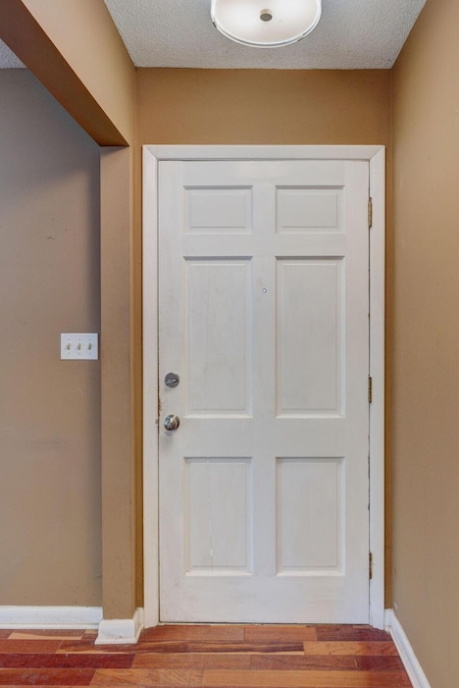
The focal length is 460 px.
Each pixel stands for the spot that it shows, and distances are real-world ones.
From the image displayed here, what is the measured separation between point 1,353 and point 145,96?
3.93 ft

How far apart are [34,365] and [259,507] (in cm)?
108

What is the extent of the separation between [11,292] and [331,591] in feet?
5.83

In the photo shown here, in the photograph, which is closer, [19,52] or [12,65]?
[19,52]

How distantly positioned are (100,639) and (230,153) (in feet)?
6.46

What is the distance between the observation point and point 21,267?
75.9 inches

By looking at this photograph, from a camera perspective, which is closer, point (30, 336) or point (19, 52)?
point (19, 52)

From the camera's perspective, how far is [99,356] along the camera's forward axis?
1.92 meters

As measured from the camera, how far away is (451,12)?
1.21 meters

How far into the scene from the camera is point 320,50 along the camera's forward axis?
5.43 feet

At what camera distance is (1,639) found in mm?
1950

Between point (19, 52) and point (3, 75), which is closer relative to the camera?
point (19, 52)

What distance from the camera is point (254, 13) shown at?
1.21 m

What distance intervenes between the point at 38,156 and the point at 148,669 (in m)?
1.99

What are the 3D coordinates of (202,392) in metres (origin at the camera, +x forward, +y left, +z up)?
(1.93, 0.11, -0.19)

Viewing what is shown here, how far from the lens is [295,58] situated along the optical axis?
171cm

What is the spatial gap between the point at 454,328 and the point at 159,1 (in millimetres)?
1383

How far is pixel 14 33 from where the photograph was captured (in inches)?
43.1

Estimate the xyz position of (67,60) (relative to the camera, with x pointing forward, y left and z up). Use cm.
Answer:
(122, 43, 76)

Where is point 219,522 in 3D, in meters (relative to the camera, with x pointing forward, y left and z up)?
(1.96, 0.04, -0.73)

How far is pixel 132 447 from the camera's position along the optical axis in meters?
1.88
